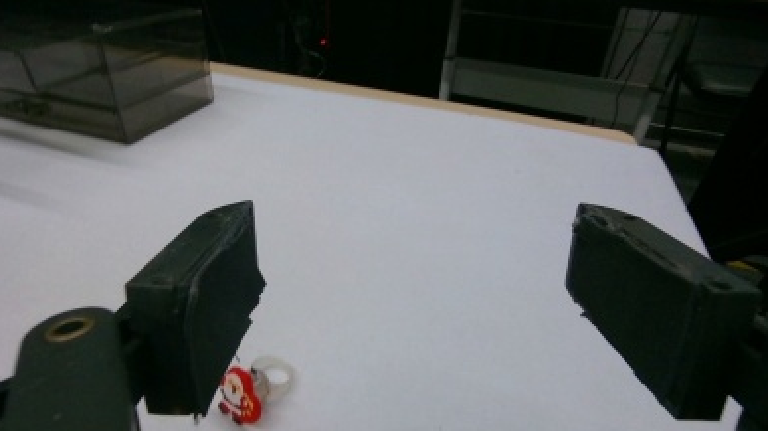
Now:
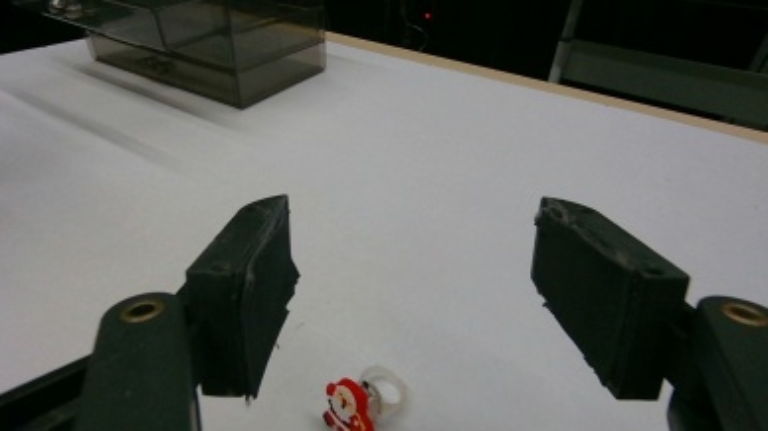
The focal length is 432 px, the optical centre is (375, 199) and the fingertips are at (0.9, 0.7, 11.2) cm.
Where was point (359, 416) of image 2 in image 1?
[247, 396]
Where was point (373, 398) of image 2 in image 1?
[260, 380]
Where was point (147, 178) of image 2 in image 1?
[26, 222]
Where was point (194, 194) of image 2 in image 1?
[82, 232]
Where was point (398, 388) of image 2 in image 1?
[288, 373]
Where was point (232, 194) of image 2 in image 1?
[123, 229]
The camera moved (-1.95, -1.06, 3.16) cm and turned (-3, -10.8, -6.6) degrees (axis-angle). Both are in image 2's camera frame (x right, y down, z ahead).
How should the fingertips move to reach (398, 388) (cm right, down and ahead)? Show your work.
In image 1: (288, 373)
Lens distortion: small
Corrected for the turn = (288, 373) rotated by (3, 10.8, 6.6) degrees = (354, 338)
Disparity in y = 338 − 388 = -50 px
Pixels from centre = 338 − 199 = 139 px
Depth = (focal length × move down − pixels from centre × move ahead) ÷ disparity = (432 × (-1.06) − 139 × 3.16) ÷ (-50) = (-457.92 − 439.24) ÷ (-50) = -897.16 ÷ (-50) = 17.9 cm
Right of the camera = (x − centre x) × depth ÷ focal length = (398 − 375) × 17.9 ÷ 432 = 1.0 cm
Down from the camera = (y − centre y) × depth ÷ focal length = (388 − 199) × 17.9 ÷ 432 = 7.8 cm
Offset = (right, down, depth) − fingertips = (1.0, 7.8, 17.9) − (0.9, 0.7, 11.2) = (0.1, 7.1, 6.7) cm
Between the fingers? no
